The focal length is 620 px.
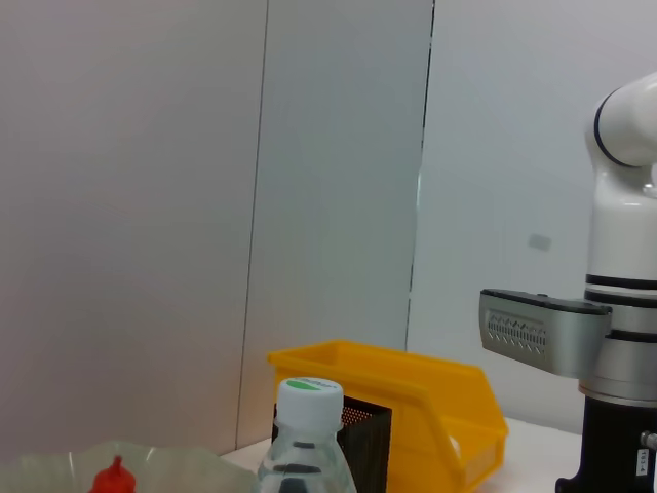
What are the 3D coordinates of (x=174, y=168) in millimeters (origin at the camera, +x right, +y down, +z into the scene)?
(-142, -77, 603)

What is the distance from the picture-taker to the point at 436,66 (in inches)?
39.98

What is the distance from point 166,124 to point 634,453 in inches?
18.41

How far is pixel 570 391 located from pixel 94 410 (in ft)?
2.191

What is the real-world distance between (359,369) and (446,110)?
48.1 centimetres

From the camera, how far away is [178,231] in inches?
24.12

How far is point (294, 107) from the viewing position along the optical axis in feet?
2.448

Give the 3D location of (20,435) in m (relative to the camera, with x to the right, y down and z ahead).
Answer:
(-0.238, 0.148, 0.499)

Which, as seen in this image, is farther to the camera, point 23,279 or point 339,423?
point 23,279

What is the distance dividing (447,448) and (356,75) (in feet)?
1.684

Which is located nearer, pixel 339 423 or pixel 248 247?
pixel 339 423

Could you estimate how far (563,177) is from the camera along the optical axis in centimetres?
91.8

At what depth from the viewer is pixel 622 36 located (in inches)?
34.62

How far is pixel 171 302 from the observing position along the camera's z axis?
24.16 inches

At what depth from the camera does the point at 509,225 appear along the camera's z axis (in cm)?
95.7

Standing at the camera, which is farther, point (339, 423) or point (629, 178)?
point (629, 178)

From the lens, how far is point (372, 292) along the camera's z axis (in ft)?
3.057

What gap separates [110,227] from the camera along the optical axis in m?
0.550

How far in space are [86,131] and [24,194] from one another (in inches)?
2.98

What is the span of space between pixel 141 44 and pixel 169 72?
0.038m

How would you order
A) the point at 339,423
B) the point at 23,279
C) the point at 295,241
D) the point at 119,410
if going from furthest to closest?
the point at 295,241 > the point at 119,410 > the point at 23,279 > the point at 339,423

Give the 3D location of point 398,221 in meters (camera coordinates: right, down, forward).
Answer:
(0.121, -0.044, 0.984)

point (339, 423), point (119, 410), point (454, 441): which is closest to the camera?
point (339, 423)
